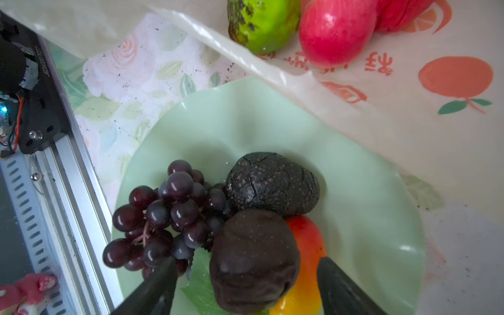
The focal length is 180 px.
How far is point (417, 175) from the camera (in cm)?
16.9
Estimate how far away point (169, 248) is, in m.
0.127
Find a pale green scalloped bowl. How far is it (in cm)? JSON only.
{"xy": [235, 119], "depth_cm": 16.0}
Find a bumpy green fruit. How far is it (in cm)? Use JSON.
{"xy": [263, 21], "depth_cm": 14.3}
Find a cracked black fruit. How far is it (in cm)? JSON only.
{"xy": [268, 183], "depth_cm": 13.4}
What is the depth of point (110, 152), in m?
0.221
